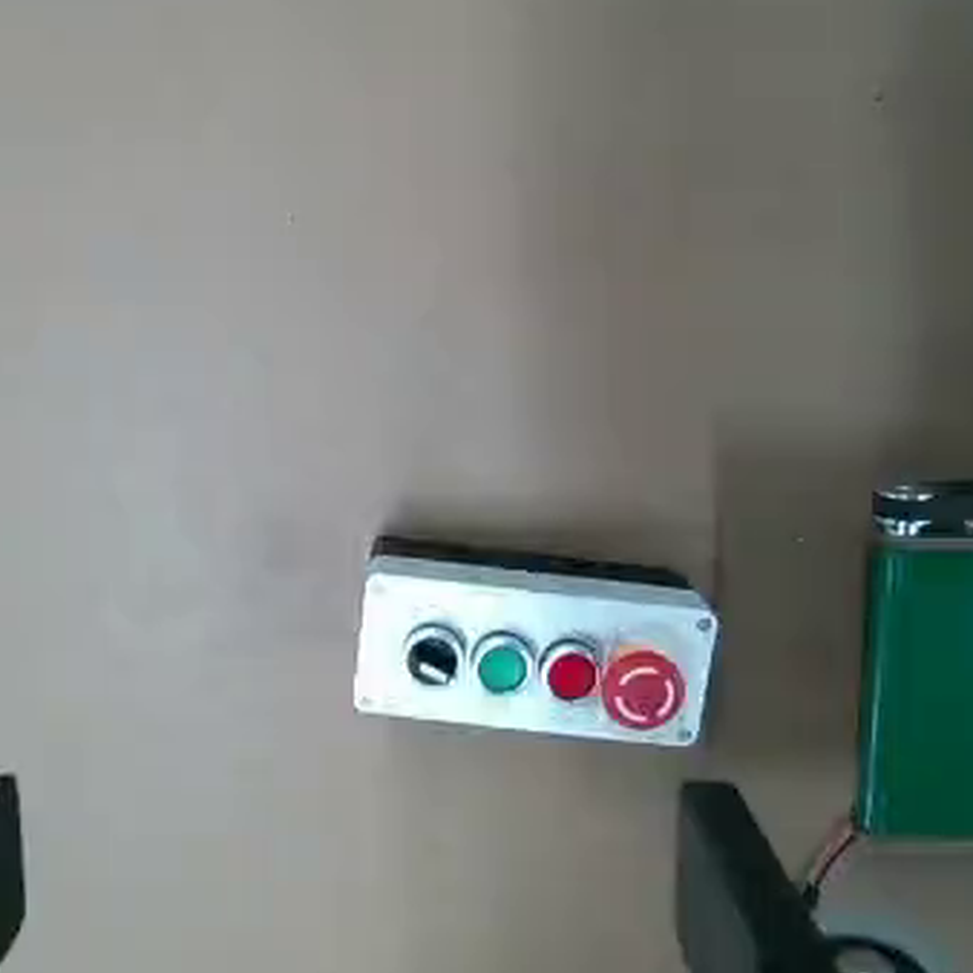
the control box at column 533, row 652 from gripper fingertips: 388 millimetres
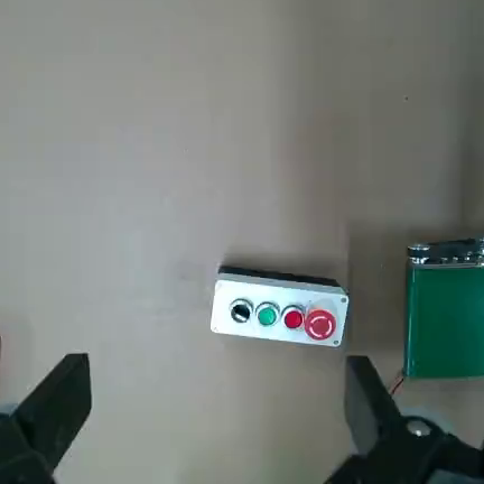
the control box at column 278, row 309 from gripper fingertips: 400 millimetres
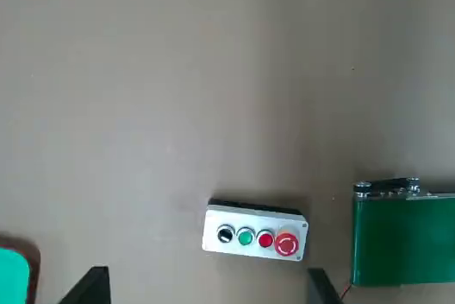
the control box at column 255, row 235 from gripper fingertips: 399 millimetres
